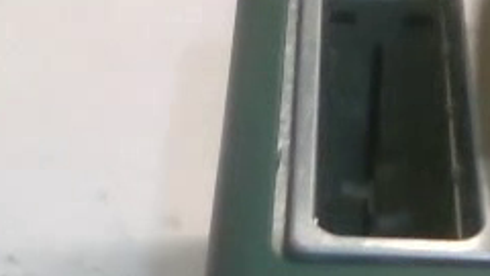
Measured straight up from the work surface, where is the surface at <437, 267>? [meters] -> It's 0.161 m up.
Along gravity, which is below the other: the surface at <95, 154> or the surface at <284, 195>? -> It's the surface at <95, 154>.
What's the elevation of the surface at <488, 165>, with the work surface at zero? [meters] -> It's 0.160 m up.
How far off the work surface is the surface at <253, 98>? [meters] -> It's 0.159 m up.
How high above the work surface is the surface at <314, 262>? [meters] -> It's 0.161 m up.
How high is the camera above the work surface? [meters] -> The camera is at 0.330 m.
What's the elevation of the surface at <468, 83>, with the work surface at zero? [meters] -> Its height is 0.160 m.
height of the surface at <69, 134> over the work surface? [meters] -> It's 0.000 m up.
